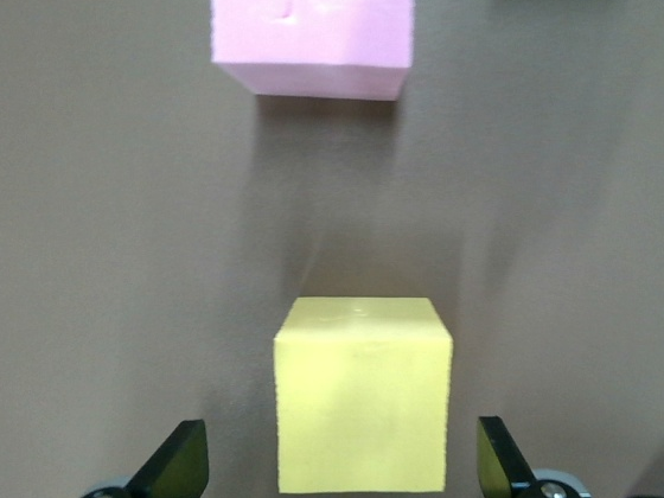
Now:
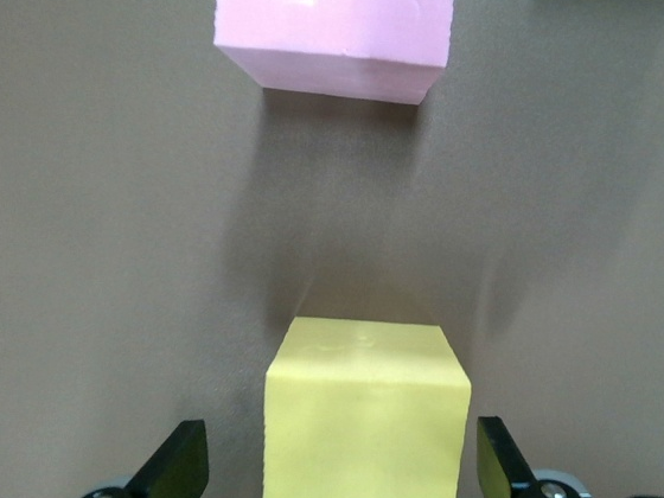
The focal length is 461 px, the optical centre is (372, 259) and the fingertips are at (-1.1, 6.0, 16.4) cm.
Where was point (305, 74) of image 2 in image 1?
[292, 80]
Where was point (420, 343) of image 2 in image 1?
[409, 311]
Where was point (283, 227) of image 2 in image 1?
[282, 217]
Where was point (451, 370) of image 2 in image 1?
[435, 329]
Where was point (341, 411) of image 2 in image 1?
[340, 369]
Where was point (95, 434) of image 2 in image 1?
[125, 417]
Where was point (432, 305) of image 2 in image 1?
[419, 279]
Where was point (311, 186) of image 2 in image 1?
[304, 179]
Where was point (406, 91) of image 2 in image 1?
[381, 90]
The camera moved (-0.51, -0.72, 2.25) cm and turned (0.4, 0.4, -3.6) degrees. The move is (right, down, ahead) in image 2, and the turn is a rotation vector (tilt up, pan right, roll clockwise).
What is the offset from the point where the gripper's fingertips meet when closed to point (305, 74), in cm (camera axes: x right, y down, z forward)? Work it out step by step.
Same point in image 1: (292, 80)
Lens distortion: small
Corrected for the turn = (292, 80) rotated by (-0.4, -0.4, 3.6) degrees = (300, 79)
Parallax in x = 300 - 305 = -5 px, too small to triangulate
Depth ~ 14.9 cm
Right of the camera = (x - centre x) * depth / focal length = (305 - 372) * 14.9 / 461 = -2.2 cm
Down from the camera = (y - centre y) * depth / focal length = (74 - 259) * 14.9 / 461 = -6.0 cm
From the fingertips = (right, down, depth) - fingertips = (-2.2, -6.0, 14.9) - (-1.1, 6.0, 16.4) = (-1.1, -12.0, -1.5) cm
If I closed now, would that point be between the fingertips? no
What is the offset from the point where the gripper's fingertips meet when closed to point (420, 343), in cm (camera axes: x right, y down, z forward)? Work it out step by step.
Same point in image 1: (409, 311)
Lens distortion: small
Corrected for the turn = (409, 311) rotated by (-0.4, -0.4, 3.6) degrees = (402, 316)
Parallax in y = 316 - 343 = -27 px
Pixels from centre = 316 - 259 = 57 px
Depth = (focal length * move down - pixels from centre * move ahead) / parallax = (461 * (-0.72) - 57 * 2.25) / (-27) = (-331.92 - 128.25) / (-27) = -460.17 / (-27) = 17.0 cm
Right of the camera = (x - centre x) * depth / focal length = (420 - 372) * 17.0 / 461 = 1.8 cm
Down from the camera = (y - centre y) * depth / focal length = (343 - 259) * 17.0 / 461 = 3.1 cm
From the fingertips = (right, down, depth) - fingertips = (1.8, 3.1, 17.0) - (-1.1, 6.0, 16.4) = (2.9, -2.9, 0.6) cm
If I closed now, would that point be between the fingertips? no
